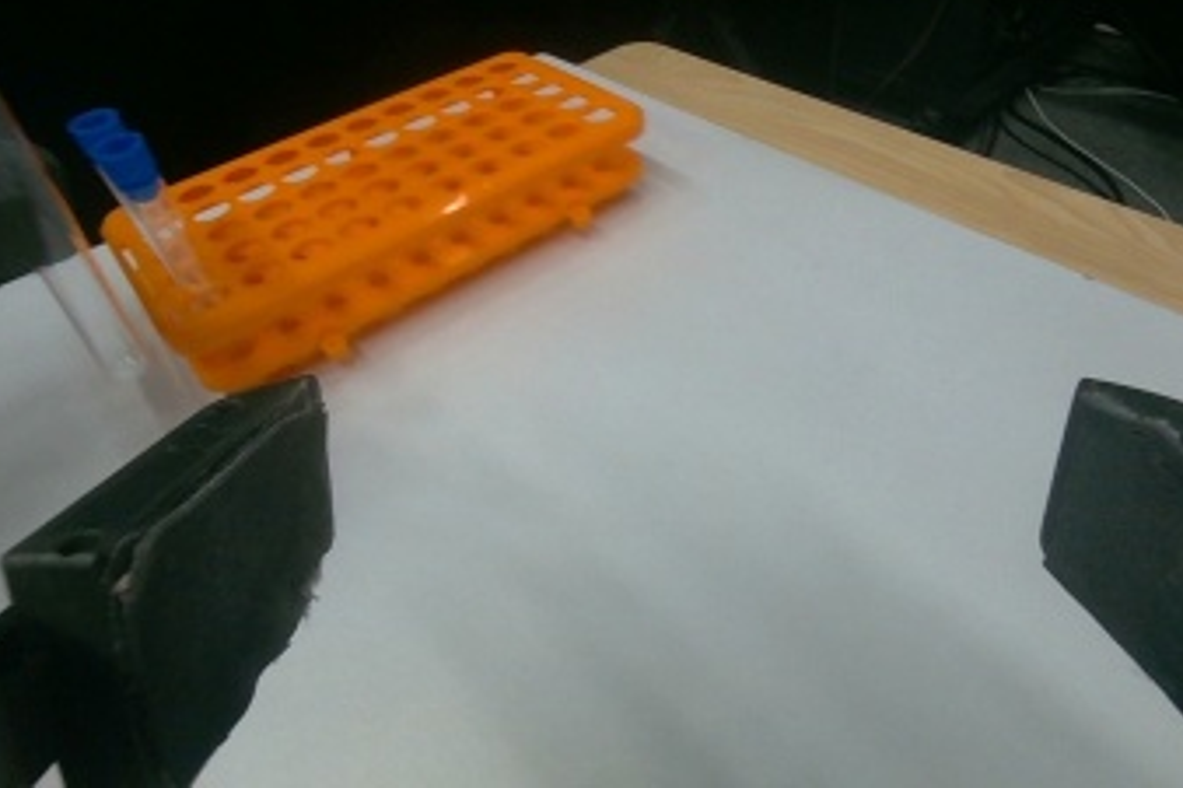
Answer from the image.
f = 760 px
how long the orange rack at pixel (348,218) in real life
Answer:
23.5 cm.
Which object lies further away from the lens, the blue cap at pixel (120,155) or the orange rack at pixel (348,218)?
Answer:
The orange rack.
